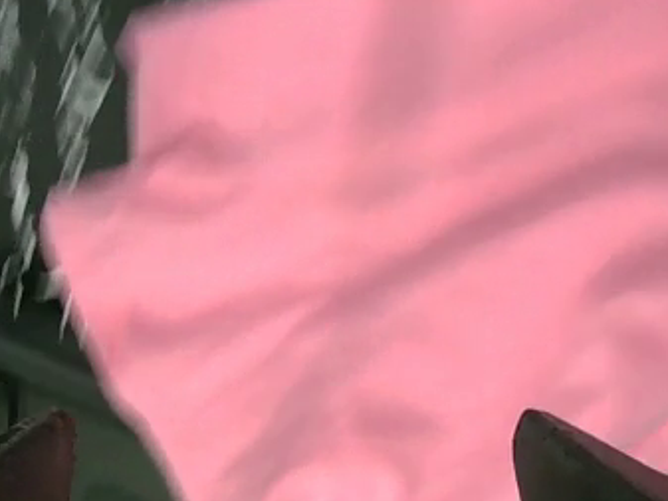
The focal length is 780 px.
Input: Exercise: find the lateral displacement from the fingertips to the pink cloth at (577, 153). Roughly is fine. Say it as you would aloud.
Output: Right by one hundred seven millimetres
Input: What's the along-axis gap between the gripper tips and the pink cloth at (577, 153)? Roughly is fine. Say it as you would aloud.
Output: One hundred fifty-eight millimetres
